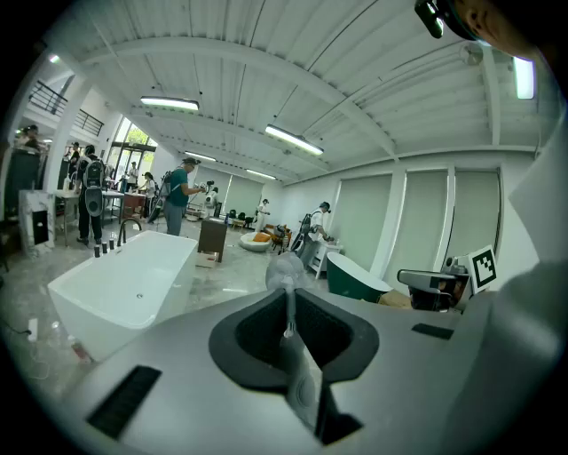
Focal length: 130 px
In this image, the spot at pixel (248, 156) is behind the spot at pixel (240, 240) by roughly 2.5 ft.
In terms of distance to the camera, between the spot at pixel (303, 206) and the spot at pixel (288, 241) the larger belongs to the spot at pixel (303, 206).
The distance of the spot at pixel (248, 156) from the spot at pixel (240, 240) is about 10.3 ft.
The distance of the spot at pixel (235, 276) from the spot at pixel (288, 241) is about 8.2 ft.
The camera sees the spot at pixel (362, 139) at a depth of 7.3 ft.
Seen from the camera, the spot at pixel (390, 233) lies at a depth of 7.2 ft.
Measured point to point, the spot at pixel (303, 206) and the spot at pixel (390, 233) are 11.0 ft apart.
